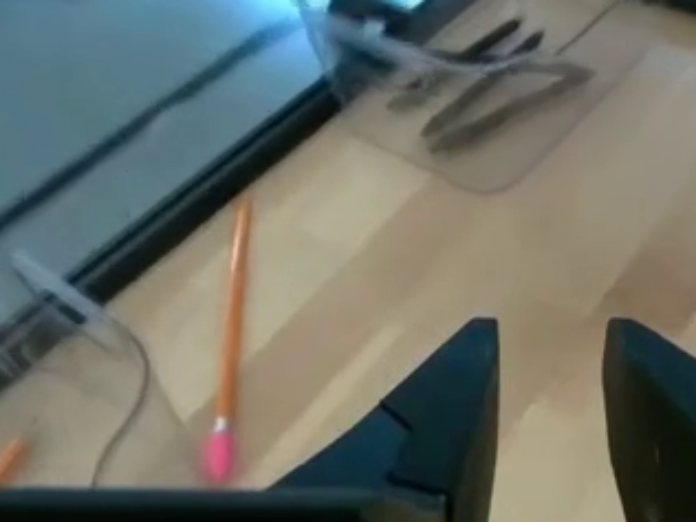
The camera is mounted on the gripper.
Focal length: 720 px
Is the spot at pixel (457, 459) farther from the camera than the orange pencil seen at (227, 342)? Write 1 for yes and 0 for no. 0
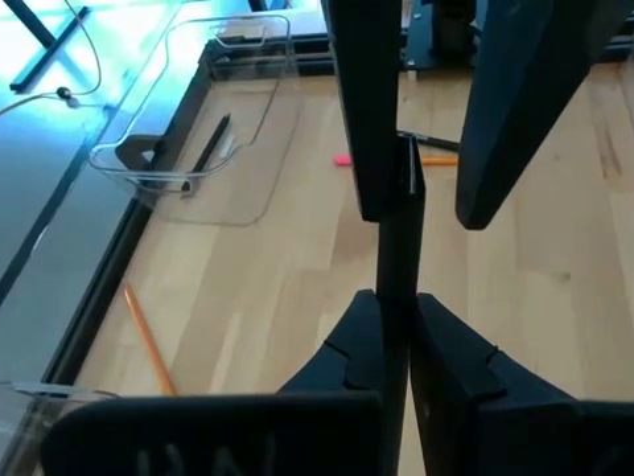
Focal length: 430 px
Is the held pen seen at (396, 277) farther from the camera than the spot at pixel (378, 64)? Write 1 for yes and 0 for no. 1
